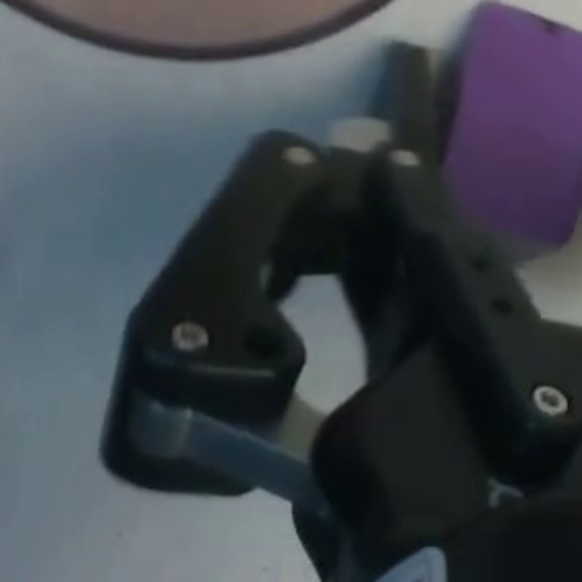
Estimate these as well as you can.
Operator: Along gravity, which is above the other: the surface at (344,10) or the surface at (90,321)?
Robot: The surface at (344,10)
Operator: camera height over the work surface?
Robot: 22.4 centimetres
